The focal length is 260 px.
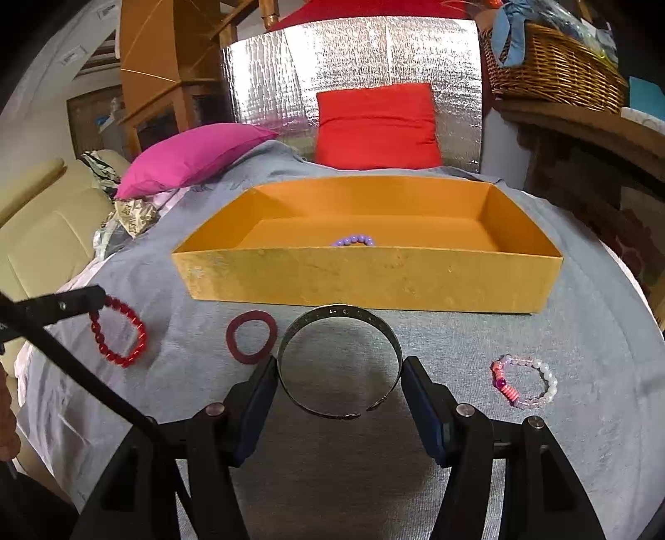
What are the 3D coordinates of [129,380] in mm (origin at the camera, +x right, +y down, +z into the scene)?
(-201, 85, 176)

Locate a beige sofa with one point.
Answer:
(45, 232)

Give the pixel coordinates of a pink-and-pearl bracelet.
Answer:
(525, 381)

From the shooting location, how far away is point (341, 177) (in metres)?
0.331

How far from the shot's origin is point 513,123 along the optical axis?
2.074 feet

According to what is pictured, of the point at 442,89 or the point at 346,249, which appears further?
the point at 442,89

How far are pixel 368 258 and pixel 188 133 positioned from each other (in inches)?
27.65

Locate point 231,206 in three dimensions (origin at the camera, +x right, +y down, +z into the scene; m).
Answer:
(-0.146, -0.120, 0.319)

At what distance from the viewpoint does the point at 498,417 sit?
129mm

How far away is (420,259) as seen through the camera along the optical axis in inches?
6.85

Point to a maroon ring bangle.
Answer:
(251, 337)

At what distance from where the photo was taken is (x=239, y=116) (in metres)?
0.824

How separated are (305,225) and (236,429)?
324 mm

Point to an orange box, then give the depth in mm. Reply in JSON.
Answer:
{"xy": [374, 278], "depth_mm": 193}

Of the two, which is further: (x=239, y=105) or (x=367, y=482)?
(x=239, y=105)

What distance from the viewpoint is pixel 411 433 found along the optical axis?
13.4cm

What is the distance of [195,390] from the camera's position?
170mm

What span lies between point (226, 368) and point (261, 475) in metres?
0.092

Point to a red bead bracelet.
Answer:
[118,332]

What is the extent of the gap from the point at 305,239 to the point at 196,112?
0.971 metres

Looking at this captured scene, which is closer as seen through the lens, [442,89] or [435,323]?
[435,323]

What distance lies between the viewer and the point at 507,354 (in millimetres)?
165

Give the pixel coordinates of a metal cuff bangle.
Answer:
[339,361]
